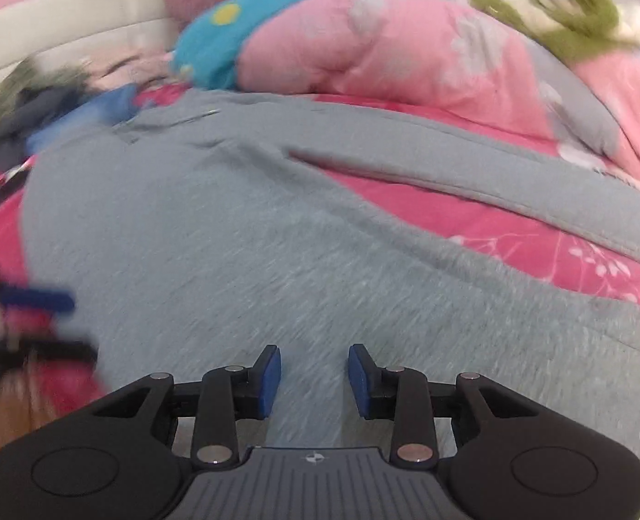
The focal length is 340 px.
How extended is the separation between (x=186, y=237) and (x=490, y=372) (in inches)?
8.57

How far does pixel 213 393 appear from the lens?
0.079m

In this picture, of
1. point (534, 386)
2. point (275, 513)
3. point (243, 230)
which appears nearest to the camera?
point (275, 513)

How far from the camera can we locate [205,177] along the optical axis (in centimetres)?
30.1

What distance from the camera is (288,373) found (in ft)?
0.517

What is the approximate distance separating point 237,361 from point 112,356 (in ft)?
0.248

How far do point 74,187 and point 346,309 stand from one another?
31.9cm

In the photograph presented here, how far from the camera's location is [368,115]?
1.545 ft

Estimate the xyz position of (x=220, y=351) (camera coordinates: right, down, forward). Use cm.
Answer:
(-5.1, 4.7, 16.7)

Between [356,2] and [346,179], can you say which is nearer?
[346,179]

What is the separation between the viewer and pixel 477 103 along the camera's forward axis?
0.460 meters

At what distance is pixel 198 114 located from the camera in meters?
0.452

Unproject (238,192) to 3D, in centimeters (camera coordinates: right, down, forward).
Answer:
(-6.9, -5.8, 28.5)

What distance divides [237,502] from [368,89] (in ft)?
1.920

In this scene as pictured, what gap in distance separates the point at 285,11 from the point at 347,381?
2.084 feet

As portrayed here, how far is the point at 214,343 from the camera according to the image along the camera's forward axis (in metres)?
0.171

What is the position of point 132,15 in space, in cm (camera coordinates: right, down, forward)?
(-61.5, -82.2, 79.9)

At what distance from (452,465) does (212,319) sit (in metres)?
0.157

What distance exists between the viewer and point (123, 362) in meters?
0.160

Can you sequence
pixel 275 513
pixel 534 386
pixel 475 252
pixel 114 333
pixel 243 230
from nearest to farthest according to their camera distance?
pixel 275 513
pixel 534 386
pixel 114 333
pixel 475 252
pixel 243 230

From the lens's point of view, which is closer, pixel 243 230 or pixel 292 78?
pixel 243 230

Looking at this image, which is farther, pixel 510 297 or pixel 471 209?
pixel 471 209

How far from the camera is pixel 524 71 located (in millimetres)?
398
